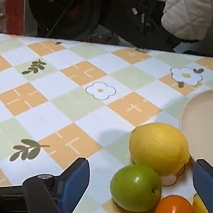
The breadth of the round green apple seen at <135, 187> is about 1.9 inches.
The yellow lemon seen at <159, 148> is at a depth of 10.1 inches.
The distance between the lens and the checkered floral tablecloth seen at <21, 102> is 13.4 inches.
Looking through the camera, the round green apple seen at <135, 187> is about 8.9 inches away.
